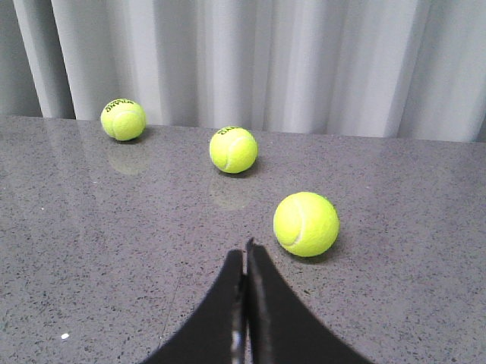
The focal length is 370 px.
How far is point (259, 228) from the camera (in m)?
0.434
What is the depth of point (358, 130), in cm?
68.4
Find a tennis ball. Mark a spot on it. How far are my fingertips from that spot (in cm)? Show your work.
Where the fingertips would meet: pixel (250, 275), depth ≈ 11.7 cm
Tennis ball: pixel (305, 224), depth ≈ 36.5 cm
Forward = object depth - fingertip depth = 36.5 - 11.7 = 24.8 cm
Right of the fingertips ≈ 6.0 cm
Down from the fingertips ≈ 1.8 cm
Straight-line distance = √(forward² + right² + down²) = √(24.8² + 6.0² + 1.8²) = 25.6 cm
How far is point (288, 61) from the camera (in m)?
0.624
